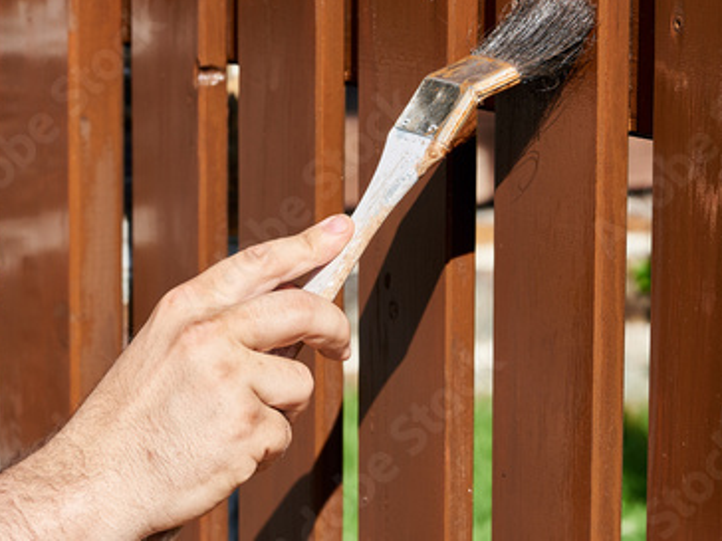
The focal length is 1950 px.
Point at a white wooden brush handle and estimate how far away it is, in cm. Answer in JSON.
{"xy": [375, 207], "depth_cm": 94.0}
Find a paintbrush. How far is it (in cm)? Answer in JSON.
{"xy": [459, 98], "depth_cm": 92.3}
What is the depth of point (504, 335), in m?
1.00
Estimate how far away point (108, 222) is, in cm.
136.2
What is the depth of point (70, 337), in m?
1.37
